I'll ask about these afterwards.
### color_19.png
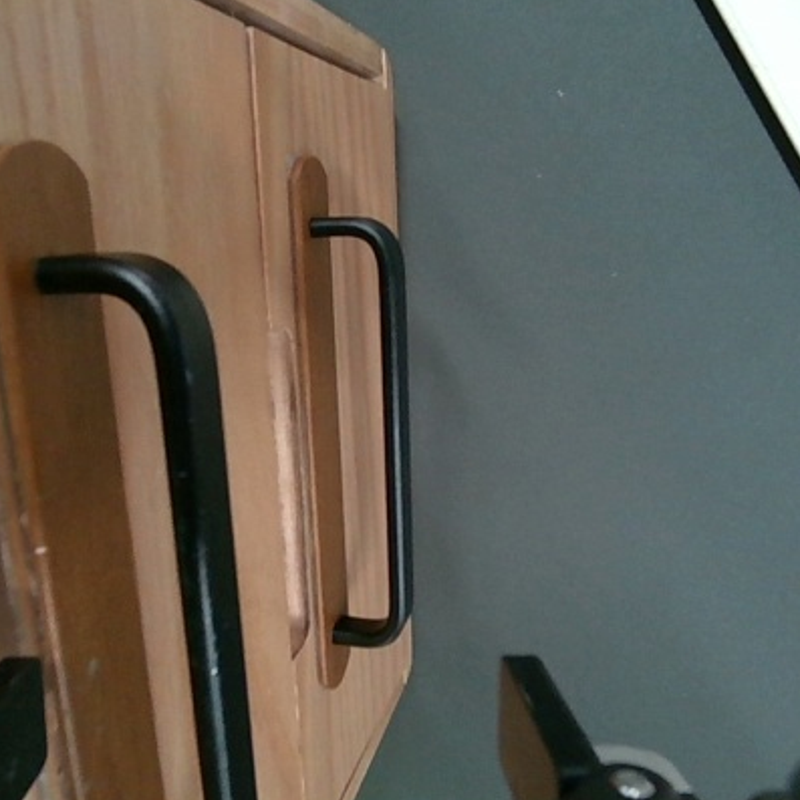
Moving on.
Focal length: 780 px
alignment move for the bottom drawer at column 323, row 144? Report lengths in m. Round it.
0.01 right, 0.13 up
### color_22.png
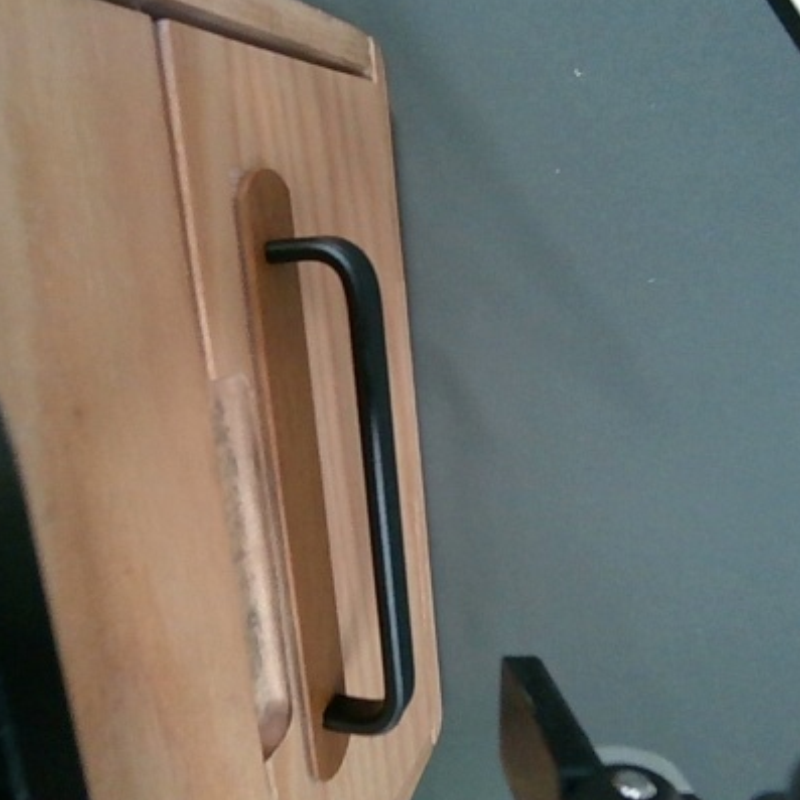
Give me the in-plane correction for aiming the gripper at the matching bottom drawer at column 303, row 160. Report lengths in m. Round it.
0.01 right, 0.12 up
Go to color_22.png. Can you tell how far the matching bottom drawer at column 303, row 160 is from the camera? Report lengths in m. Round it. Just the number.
0.27
